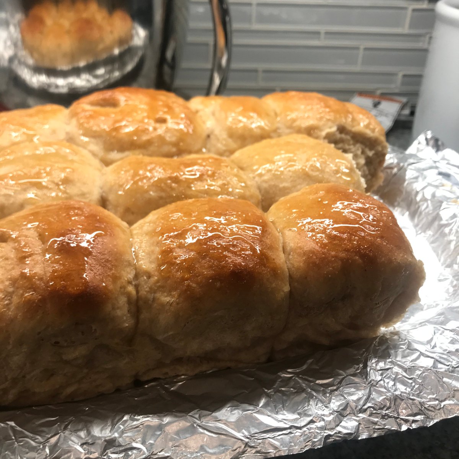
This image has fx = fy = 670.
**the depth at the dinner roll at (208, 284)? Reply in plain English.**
The distance from the camera to the dinner roll at (208, 284) is 26.6cm.

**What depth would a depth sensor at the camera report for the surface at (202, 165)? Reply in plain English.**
The surface at (202, 165) sits 30.6cm from the camera.

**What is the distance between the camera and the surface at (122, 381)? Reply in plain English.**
The z-distance from the camera to the surface at (122, 381) is 27.5cm.

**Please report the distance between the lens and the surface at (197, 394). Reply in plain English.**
From where the picture was taken, the surface at (197, 394) is about 27.4cm away.

